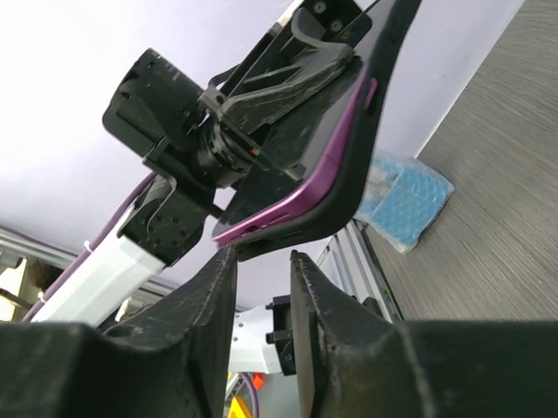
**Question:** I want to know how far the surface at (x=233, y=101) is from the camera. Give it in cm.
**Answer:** 20.9 cm

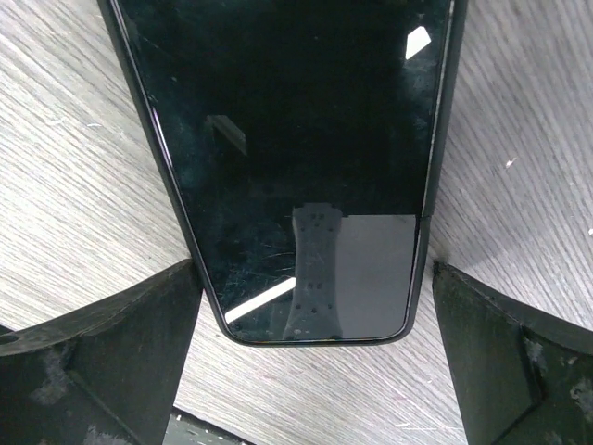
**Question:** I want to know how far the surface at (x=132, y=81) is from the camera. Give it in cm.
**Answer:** 9.4 cm

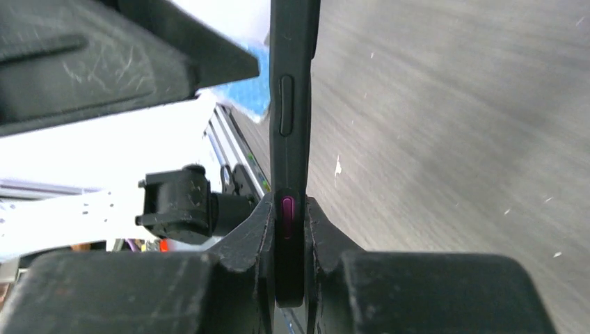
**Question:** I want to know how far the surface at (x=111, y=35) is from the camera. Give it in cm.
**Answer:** 9.5 cm

